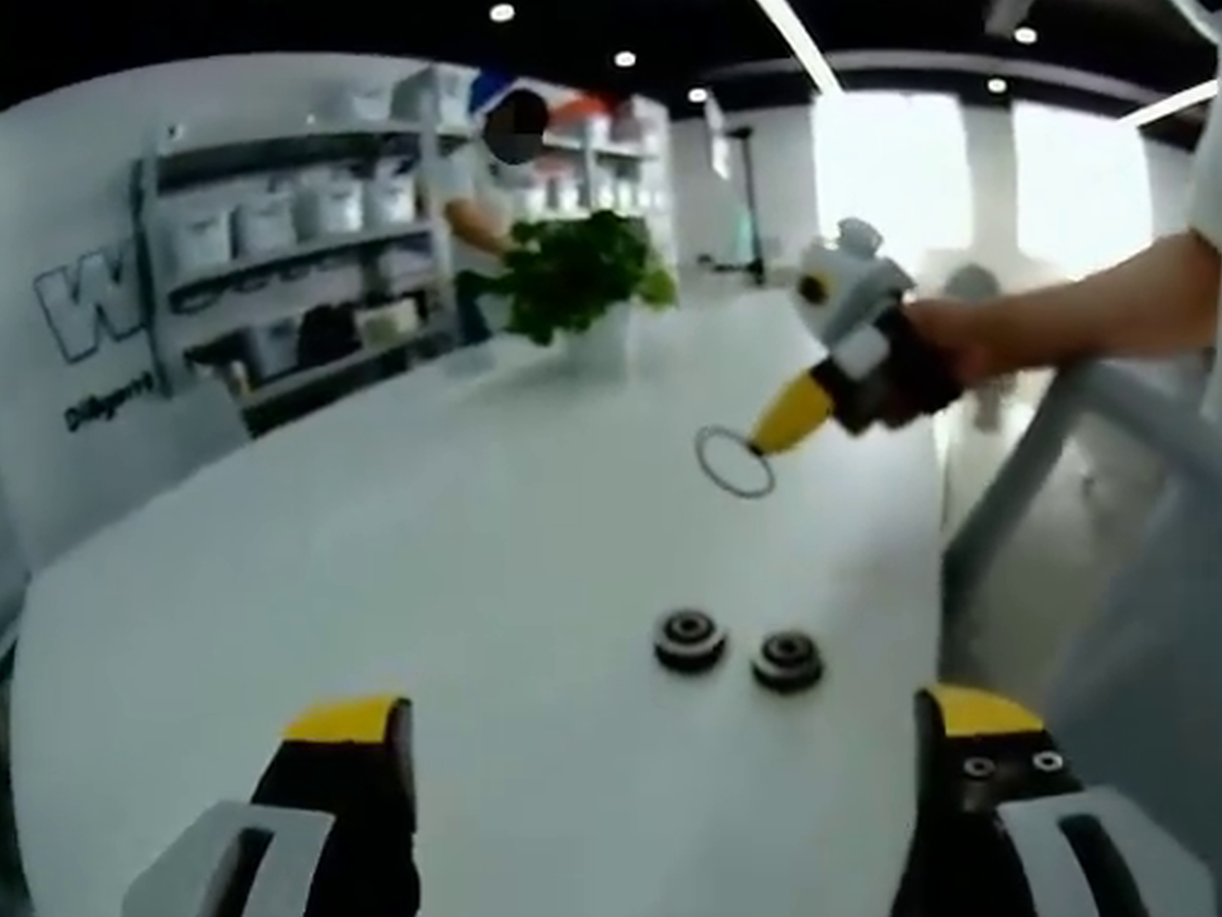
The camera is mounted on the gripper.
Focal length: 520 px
> the spot where the plant at (x=573, y=270) is: what camera-relative move (left/right, up/down, forward/back) gets the small metal wheel at (x=692, y=641) there? Answer in cm. Use signs: + is right and up and forward.
(-16.0, +43.9, +55.0)
> Is the width of the small metal wheel smaller than 6 centimeters? Answer yes or no.
yes
